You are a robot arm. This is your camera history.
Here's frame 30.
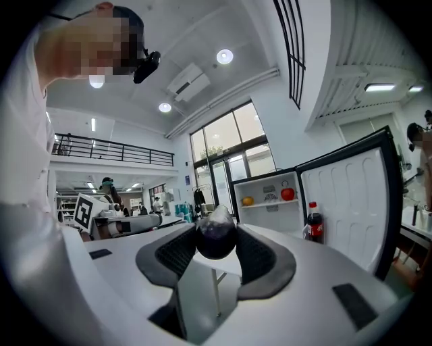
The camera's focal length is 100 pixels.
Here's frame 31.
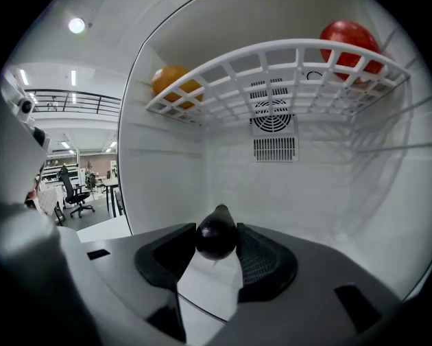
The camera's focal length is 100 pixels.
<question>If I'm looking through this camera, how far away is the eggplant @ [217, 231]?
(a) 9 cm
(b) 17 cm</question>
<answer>(a)</answer>
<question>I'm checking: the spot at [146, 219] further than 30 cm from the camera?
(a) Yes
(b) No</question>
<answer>(b)</answer>
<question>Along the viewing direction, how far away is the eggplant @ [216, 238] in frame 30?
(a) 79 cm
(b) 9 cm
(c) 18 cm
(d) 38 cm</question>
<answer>(b)</answer>
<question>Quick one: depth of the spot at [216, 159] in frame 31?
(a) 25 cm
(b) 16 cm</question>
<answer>(a)</answer>
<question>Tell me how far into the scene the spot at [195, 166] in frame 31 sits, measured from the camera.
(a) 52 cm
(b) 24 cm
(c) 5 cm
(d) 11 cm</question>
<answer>(b)</answer>
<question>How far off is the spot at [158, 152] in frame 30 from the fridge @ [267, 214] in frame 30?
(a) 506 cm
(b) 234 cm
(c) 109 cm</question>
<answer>(a)</answer>
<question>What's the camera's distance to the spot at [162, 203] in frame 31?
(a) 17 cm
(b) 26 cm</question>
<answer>(a)</answer>
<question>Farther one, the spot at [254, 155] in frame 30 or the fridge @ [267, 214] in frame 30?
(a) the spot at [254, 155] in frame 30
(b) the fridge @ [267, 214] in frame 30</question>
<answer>(a)</answer>
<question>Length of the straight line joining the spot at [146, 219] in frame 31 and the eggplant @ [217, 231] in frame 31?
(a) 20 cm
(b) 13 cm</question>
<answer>(b)</answer>
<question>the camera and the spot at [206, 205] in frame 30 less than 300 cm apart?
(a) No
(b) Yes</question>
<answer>(a)</answer>
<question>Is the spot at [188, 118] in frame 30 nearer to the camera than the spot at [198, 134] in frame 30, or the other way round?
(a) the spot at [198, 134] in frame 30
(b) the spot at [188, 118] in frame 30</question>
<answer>(b)</answer>
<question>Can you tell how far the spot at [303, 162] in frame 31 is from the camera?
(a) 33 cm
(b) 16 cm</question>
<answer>(b)</answer>
